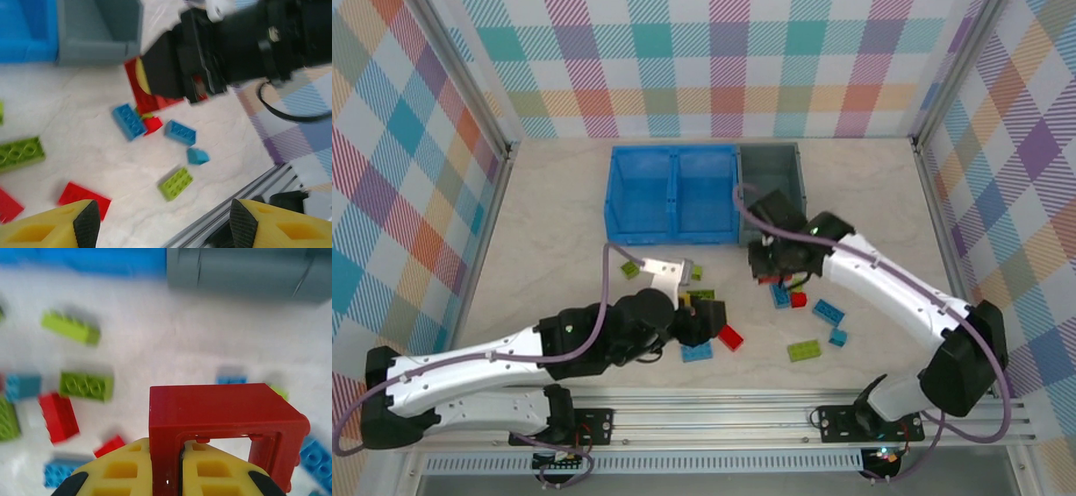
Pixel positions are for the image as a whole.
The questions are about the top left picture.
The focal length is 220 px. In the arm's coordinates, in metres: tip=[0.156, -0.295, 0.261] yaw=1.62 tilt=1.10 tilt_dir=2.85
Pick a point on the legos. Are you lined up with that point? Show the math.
Legos: at (177, 183)
Where the gripper would land if lowered vertically: (57, 242)
Gap right in the picture ≈ 0.173 m
Gap up in the picture ≈ 0.098 m
Picture right, in the arm's axes = (cos(yaw), sin(yaw)) = (cos(1.62), sin(1.62)) = (-0.049, 0.999)
Picture up, in the arm's axes = (-sin(yaw), cos(yaw)) = (-0.999, -0.049)
Move = gap right × picture right + gap up × picture up = 0.173 × (-0.049, 0.999) + 0.098 × (-0.999, -0.049) = (-0.106, 0.168) m
Target = tip + move = (0.156, -0.295) + (-0.106, 0.168) = (0.050, -0.127) m
Length of the move = √((-0.106)² + 0.168²) = 0.199 m
Lined up (within 0.02 m)? 0.199 ≥ 0.02, so no
